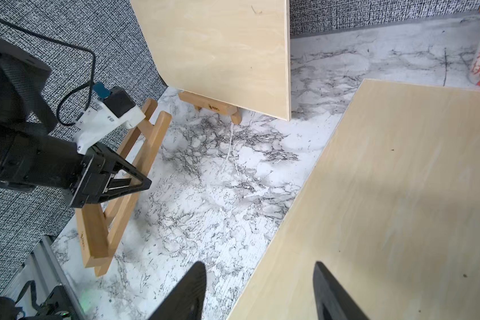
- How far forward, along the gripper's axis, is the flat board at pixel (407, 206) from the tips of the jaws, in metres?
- 0.128 m
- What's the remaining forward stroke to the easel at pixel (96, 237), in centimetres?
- 15.3 cm
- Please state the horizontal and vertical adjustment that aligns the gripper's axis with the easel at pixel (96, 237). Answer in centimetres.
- left 25.3 cm / down 13.6 cm
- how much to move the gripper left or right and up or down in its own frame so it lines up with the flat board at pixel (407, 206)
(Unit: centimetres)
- right 18.1 cm / down 6.0 cm
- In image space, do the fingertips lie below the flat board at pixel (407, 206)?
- yes
